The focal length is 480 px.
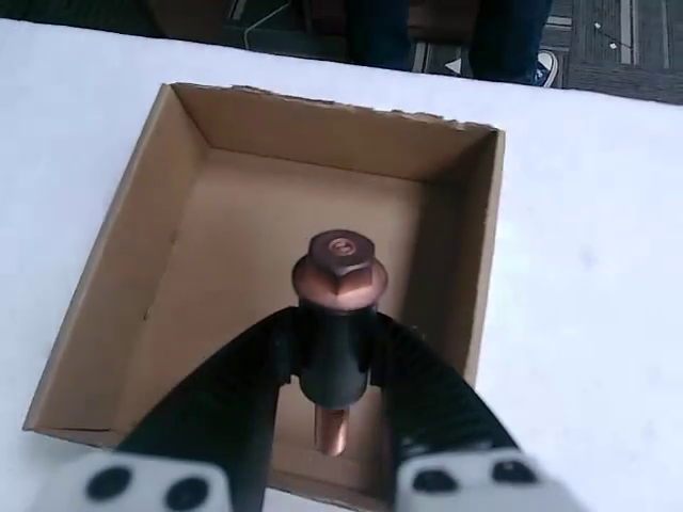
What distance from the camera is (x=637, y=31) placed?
1.119 m

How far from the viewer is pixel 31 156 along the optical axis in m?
0.278

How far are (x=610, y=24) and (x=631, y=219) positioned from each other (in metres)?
1.137

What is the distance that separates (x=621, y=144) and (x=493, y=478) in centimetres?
23.6

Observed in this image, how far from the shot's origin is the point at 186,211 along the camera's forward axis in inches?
10.17

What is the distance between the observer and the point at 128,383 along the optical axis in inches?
8.87

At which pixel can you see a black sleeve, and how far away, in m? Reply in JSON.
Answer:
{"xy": [336, 364], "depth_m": 0.129}

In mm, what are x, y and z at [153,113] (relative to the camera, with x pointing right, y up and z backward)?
(-91, 66, -223)

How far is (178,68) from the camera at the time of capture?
0.964 ft

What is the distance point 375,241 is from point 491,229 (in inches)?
2.68

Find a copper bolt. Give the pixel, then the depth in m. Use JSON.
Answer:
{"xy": [339, 272], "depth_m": 0.115}

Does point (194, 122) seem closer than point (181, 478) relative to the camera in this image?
No

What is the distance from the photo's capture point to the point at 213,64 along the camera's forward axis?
29.3 centimetres

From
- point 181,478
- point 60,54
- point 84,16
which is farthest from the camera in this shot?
point 84,16

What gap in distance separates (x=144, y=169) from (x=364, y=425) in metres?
0.153

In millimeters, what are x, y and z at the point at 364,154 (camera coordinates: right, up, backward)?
(7, 52, -242)

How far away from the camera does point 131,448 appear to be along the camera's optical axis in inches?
3.28

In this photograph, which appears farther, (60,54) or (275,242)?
(60,54)

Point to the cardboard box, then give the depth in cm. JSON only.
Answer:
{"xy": [151, 236], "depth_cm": 23.6}

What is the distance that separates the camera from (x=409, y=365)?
0.375ft
